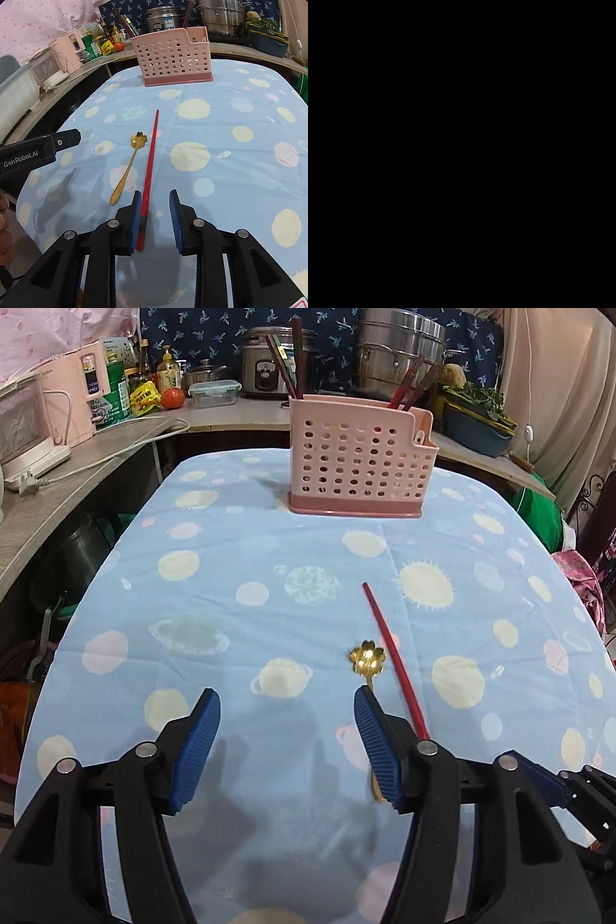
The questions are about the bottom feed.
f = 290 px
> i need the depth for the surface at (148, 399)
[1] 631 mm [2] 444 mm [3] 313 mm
1
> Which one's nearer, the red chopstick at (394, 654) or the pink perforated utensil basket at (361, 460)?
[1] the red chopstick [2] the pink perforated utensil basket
1
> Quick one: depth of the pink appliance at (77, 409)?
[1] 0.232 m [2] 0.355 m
2
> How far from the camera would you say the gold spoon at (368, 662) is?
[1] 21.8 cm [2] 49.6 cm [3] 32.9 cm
1
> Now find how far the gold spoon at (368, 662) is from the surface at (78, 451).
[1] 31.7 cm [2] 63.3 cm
2
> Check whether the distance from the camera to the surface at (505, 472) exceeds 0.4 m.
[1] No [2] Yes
2
